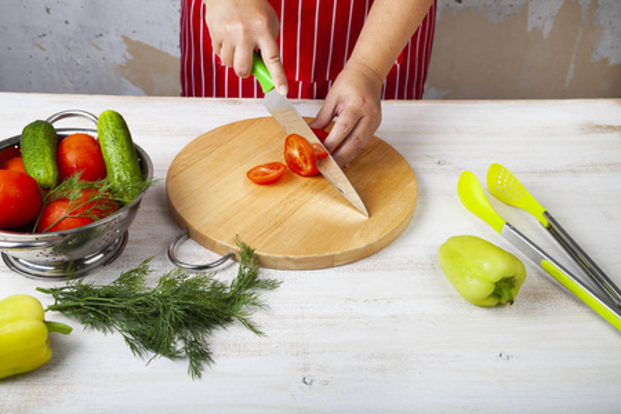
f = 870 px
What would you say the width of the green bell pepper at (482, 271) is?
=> Close to 68 millimetres.
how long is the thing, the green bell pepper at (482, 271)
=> around 99 millimetres
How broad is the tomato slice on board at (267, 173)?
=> Somewhere near 24 millimetres.
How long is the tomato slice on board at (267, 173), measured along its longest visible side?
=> It comes to about 52 millimetres.
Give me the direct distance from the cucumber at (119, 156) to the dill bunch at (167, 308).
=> About 192 millimetres.
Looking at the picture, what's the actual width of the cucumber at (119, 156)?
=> Looks like 38 millimetres.
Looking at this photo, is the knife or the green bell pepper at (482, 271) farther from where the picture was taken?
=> It's the knife.
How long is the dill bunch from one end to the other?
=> Probably 235 millimetres.
